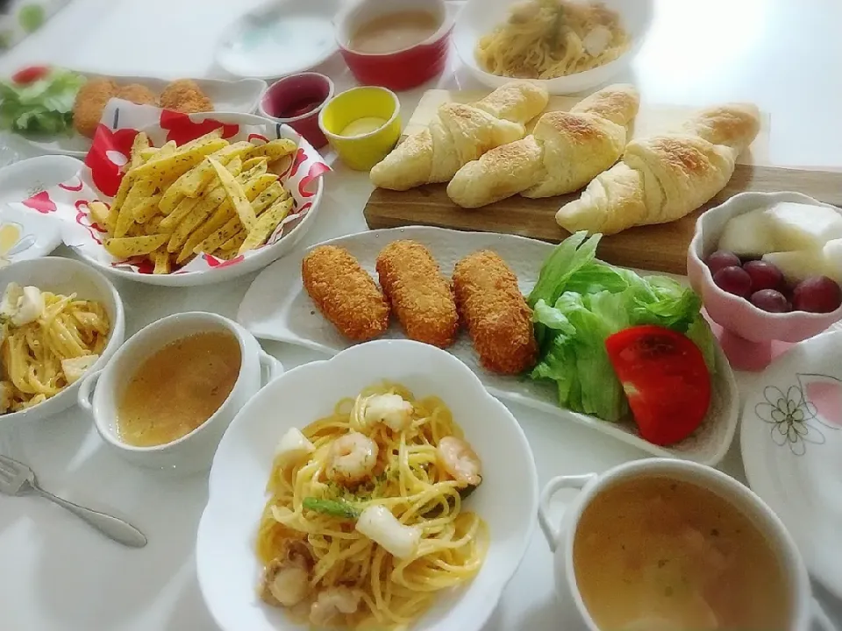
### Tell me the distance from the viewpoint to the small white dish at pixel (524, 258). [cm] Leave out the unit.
67.5

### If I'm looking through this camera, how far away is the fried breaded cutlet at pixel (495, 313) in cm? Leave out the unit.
61.8

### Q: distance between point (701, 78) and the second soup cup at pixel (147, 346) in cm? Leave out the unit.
47.8

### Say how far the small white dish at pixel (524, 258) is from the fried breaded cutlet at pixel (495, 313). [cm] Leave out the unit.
7.2

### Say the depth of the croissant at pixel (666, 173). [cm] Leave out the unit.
65.9

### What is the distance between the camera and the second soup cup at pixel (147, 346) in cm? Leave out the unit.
61.9

